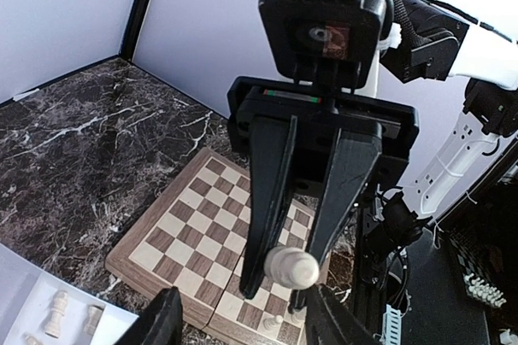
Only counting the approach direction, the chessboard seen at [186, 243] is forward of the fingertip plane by 22.2 centimeters.
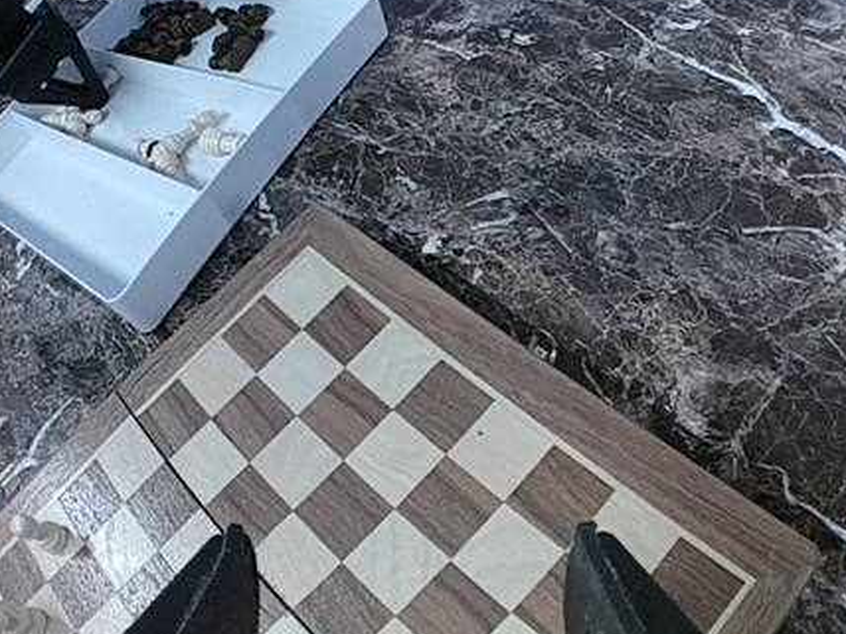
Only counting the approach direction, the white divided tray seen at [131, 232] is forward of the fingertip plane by 30.2 centimeters.
